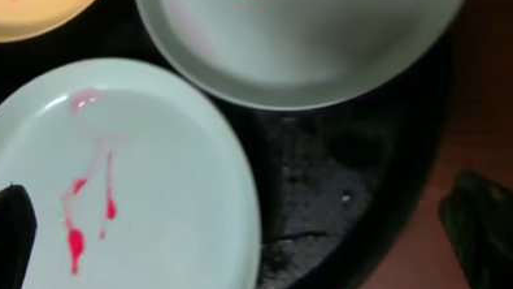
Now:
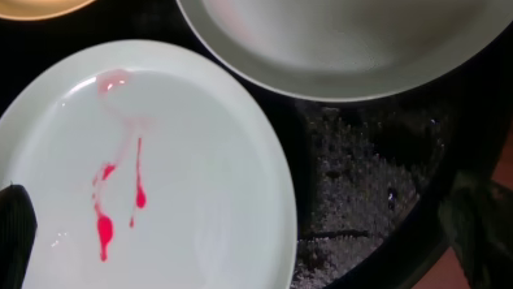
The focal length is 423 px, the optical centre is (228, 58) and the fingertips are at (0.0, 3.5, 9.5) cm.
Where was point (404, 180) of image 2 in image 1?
[357, 182]
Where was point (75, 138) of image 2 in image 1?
[47, 155]
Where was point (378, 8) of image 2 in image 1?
[329, 26]
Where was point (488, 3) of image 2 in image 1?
[422, 17]
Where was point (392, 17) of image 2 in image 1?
[342, 33]
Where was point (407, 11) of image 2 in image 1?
[354, 27]
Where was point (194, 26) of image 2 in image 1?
[161, 45]
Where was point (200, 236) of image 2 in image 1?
[169, 244]
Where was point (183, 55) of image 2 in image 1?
[152, 72]
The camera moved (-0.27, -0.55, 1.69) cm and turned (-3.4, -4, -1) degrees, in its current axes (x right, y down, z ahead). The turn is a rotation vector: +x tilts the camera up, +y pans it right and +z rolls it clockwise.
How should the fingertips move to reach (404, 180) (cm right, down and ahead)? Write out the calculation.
Same point in image 1: (357, 182)
Lens distortion: small
Corrected for the turn = (357, 182) rotated by (3.4, 4, 1) degrees = (386, 160)
Shift in y = 160 − 180 = -20 px
Pixels from centre = 160 − 58 = 102 px
Depth = (focal length × move down − pixels from centre × move ahead) / shift = (423 × (-0.55) − 102 × 1.69) / (-20) = (-232.65 − 172.38) / (-20) = -405.03 / (-20) = 20.3 cm
Right of the camera = (x − centre x) × depth / focal length = (404 − 228) × 20.3 / 423 = 8.4 cm
Down from the camera = (y − centre y) × depth / focal length = (180 − 58) × 20.3 / 423 = 5.9 cm
From the fingertips = (right, down, depth) − fingertips = (8.4, 5.9, 20.3) − (0.0, 3.5, 9.5) = (8.4, 2.4, 10.8) cm
Would closing now pinch that exact spot? no
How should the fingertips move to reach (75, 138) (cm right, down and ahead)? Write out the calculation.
Same point in image 1: (47, 155)
Lens distortion: small
Corrected for the turn = (47, 155) rotated by (3.4, 4, 1) degrees = (81, 124)
Shift in y = 124 − 138 = -14 px
Pixels from centre = 124 − 58 = 66 px
Depth = (focal length × move down − pixels from centre × move ahead) / shift = (423 × (-0.55) − 66 × 1.69) / (-14) = (-232.65 − 111.54) / (-14) = -344.19 / (-14) = 24.6 cm
Right of the camera = (x − centre x) × depth / focal length = (75 − 228) × 24.6 / 423 = -8.9 cm
Down from the camera = (y − centre y) × depth / focal length = (138 − 58) × 24.6 / 423 = 4.7 cm
From the fingertips = (right, down, depth) − fingertips = (-8.9, 4.7, 24.6) − (0.0, 3.5, 9.5) = (-8.9, 1.2, 15.1) cm
Would closing now pinch that exact spot? no
